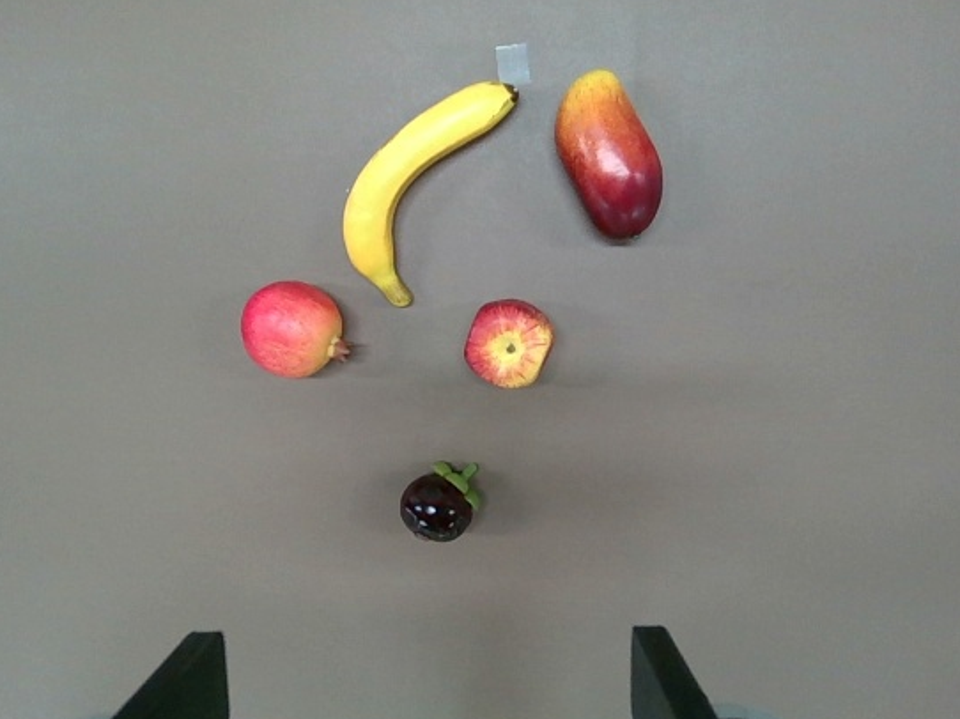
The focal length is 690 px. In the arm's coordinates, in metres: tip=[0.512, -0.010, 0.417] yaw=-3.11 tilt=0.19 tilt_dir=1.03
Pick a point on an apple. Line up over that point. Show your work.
Apple: pixel (509, 342)
Where the gripper would land: (512, 348)
Gap right in the image ~ -0.002 m
Gap up in the image ~ 0.004 m
Image right, in the arm's axes = (cos(yaw), sin(yaw)) = (cos(-3.11), sin(-3.11)) = (-1.000, -0.032)
Image up, in the arm's axes = (-sin(yaw), cos(yaw)) = (0.032, -1.000)
Move = gap right * image right + gap up * image up = -0.002 * (-1.000, -0.032) + 0.004 * (0.032, -1.000) = (0.002, -0.004) m
Target = tip + move = (0.512, -0.010) + (0.002, -0.004) = (0.514, -0.014) m
Length of the move = sqrt(0.002**2 + (-0.004)**2) = 0.004 m
Already lined up (within 0.02 m)? 0.004 < 0.02, so yes
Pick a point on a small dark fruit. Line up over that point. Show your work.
Small dark fruit: pixel (441, 500)
Where the gripper would land: (512, 348)
Gap right in the image ~ -0.059 m
Gap up in the image ~ -0.129 m
Image right, in the arm's axes = (cos(yaw), sin(yaw)) = (cos(-3.11), sin(-3.11)) = (-1.000, -0.032)
Image up, in the arm's axes = (-sin(yaw), cos(yaw)) = (0.032, -1.000)
Move = gap right * image right + gap up * image up = -0.059 * (-1.000, -0.032) + (-0.129) * (0.032, -1.000) = (0.055, 0.131) m
Target = tip + move = (0.512, -0.010) + (0.055, 0.131) = (0.567, 0.121) m
Length of the move = sqrt(0.055**2 + 0.131**2) = 0.142 m
Already lined up (within 0.02 m)? 0.142 >= 0.02, so no
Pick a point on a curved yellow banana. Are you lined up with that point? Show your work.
Curved yellow banana: pixel (464, 115)
Where the gripper would land: (512, 348)
Gap right in the image ~ -0.035 m
Gap up in the image ~ 0.168 m
Image right, in the arm's axes = (cos(yaw), sin(yaw)) = (cos(-3.11), sin(-3.11)) = (-1.000, -0.032)
Image up, in the arm's axes = (-sin(yaw), cos(yaw)) = (0.032, -1.000)
Move = gap right * image right + gap up * image up = -0.035 * (-1.000, -0.032) + 0.168 * (0.032, -1.000) = (0.040, -0.167) m
Target = tip + move = (0.512, -0.010) + (0.040, -0.167) = (0.552, -0.177) m
Length of the move = sqrt(0.040**2 + (-0.167)**2) = 0.172 m
Lined up (within 0.02 m)? 0.172 >= 0.02, so no
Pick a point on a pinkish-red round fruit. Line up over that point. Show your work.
Pinkish-red round fruit: pixel (291, 323)
Where the gripper would land: (512, 348)
Gap right in the image ~ -0.166 m
Gap up in the image ~ 0.020 m
Image right, in the arm's axes = (cos(yaw), sin(yaw)) = (cos(-3.11), sin(-3.11)) = (-1.000, -0.032)
Image up, in the arm's axes = (-sin(yaw), cos(yaw)) = (0.032, -1.000)
Move = gap right * image right + gap up * image up = -0.166 * (-1.000, -0.032) + 0.020 * (0.032, -1.000) = (0.167, -0.015) m
Target = tip + move = (0.512, -0.010) + (0.167, -0.015) = (0.679, -0.025) m
Length of the move = sqrt(0.167**2 + (-0.015)**2) = 0.168 m
Already lined up (within 0.02 m)? 0.168 >= 0.02, so no
